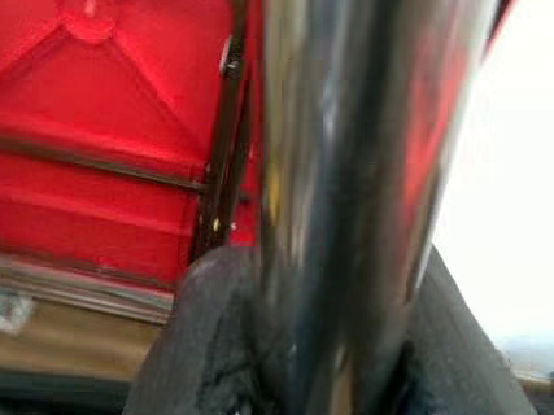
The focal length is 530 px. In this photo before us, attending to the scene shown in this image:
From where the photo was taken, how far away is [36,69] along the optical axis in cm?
60.1

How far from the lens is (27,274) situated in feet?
2.665

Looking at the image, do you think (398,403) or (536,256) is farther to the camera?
(536,256)

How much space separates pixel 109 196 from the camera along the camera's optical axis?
0.720 m

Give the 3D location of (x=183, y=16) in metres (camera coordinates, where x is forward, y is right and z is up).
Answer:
(0.552, -0.098, 0.201)

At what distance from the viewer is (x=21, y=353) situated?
0.894m

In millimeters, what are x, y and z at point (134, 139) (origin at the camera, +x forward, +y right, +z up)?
(658, -180, 86)

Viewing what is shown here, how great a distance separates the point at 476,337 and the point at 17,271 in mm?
868

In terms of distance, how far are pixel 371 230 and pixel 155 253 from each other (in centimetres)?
74.7

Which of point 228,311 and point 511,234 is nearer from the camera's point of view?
point 228,311

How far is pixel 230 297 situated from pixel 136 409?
0.017 m

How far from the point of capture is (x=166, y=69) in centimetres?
59.1

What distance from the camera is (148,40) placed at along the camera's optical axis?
0.571 meters

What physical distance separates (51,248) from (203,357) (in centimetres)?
80.9

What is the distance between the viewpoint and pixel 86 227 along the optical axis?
2.496ft

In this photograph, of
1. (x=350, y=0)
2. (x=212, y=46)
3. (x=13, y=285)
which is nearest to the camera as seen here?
(x=350, y=0)

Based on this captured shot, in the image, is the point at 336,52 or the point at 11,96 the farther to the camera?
the point at 11,96

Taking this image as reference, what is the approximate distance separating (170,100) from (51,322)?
1.851 ft

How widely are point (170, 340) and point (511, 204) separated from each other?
793 millimetres

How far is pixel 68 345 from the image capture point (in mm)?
928

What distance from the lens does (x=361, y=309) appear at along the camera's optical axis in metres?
0.062

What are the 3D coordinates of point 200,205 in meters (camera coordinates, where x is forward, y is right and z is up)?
(0.702, -0.103, 0.002)

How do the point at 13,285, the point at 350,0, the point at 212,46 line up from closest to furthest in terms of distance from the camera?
the point at 350,0 → the point at 212,46 → the point at 13,285
